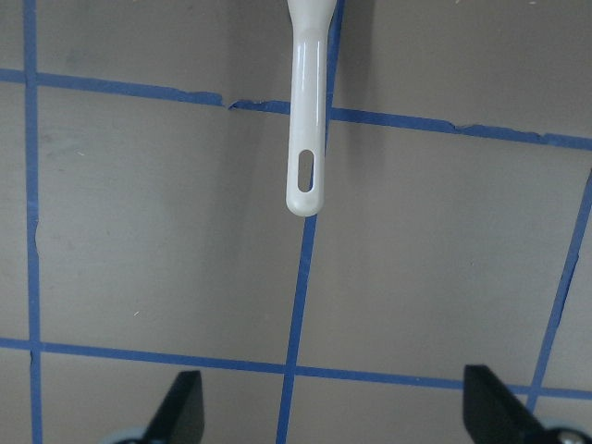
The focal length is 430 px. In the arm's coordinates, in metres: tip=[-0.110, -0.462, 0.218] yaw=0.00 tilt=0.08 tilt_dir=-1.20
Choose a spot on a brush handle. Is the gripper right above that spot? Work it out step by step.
Brush handle: pixel (311, 16)
Spot straight below the gripper: (306, 245)
Gap right in the picture ≈ 0.004 m
Gap up in the picture ≈ 0.170 m
Picture right, in the arm's axes = (cos(yaw), sin(yaw)) = (cos(0.00), sin(0.00)) = (1.000, 0.000)
Picture up, in the arm's axes = (-sin(yaw), cos(yaw)) = (0.000, 1.000)
Move = gap right × picture right + gap up × picture up = 0.004 × (1.000, 0.000) + 0.170 × (0.000, 1.000) = (0.004, 0.170) m
Goal = tip + move = (-0.110, -0.462) + (0.004, 0.170) = (-0.106, -0.292) m
Distance to move = √(0.004² + 0.170²) = 0.170 m
Lined up (within 0.02 m)? 0.170 ≥ 0.02, so no
